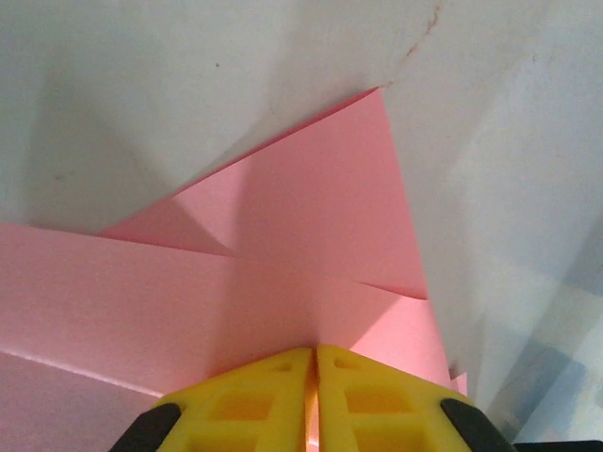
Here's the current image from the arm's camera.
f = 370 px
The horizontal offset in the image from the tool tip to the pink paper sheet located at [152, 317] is 1.2 inches left.
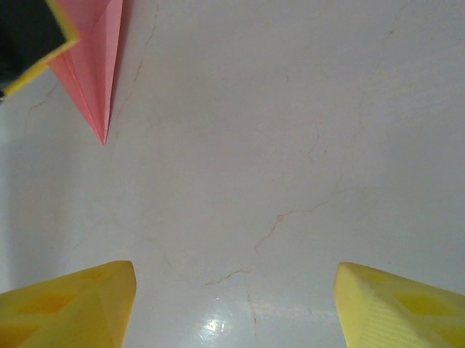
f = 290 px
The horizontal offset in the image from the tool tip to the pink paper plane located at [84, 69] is 5.3 inches left.
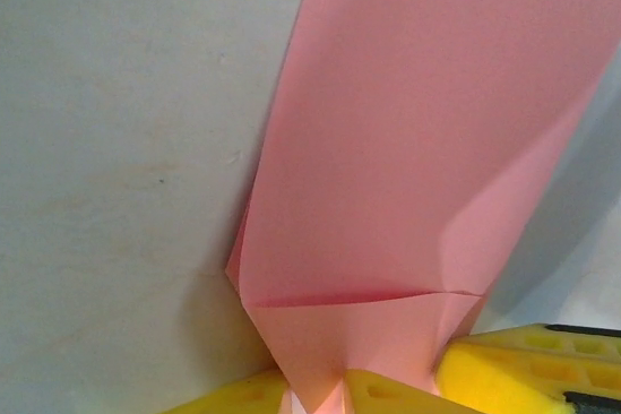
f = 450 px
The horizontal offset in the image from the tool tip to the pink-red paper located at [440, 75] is 0.9 inches right.
